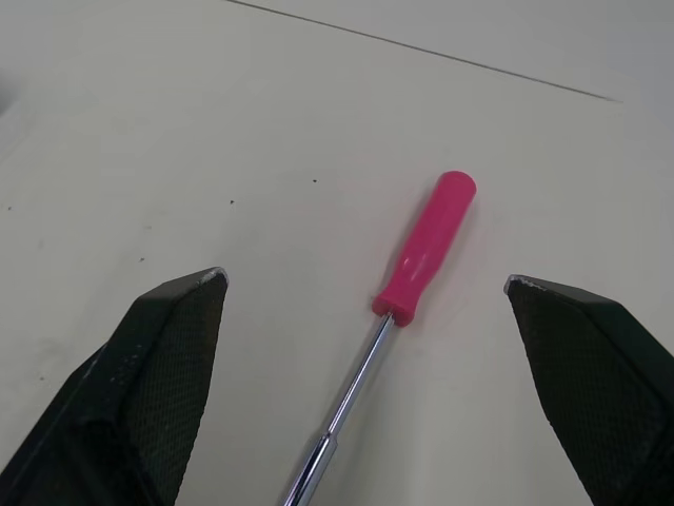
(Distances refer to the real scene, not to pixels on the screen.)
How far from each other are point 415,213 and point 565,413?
150mm

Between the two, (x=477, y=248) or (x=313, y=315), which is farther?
(x=477, y=248)

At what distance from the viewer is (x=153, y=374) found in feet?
0.204

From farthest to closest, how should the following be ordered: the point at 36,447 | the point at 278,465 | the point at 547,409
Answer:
the point at 278,465
the point at 547,409
the point at 36,447

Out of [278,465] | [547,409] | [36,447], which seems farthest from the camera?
[278,465]

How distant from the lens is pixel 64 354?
158 millimetres

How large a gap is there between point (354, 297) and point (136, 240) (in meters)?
0.102

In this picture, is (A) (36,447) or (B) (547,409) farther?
(B) (547,409)

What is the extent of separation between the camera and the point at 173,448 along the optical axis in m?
0.068

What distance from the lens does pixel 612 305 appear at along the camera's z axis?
0.239 feet

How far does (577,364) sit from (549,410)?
1.6cm

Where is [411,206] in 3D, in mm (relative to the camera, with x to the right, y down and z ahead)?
(41, -27, 220)

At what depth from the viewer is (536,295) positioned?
8.8cm

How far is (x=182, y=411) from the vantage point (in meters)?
0.072

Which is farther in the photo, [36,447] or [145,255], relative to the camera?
[145,255]

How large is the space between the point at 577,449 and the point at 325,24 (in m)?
0.308

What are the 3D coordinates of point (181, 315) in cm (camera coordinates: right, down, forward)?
(-2.7, 1.0, 7.3)

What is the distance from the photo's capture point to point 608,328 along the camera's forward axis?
0.068 meters

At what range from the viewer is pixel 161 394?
6.5cm

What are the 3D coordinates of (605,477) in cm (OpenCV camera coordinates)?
(4.5, 3.6, 6.7)

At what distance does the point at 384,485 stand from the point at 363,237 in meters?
0.108

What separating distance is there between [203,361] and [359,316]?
107 millimetres

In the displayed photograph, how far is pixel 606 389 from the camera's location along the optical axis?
66mm
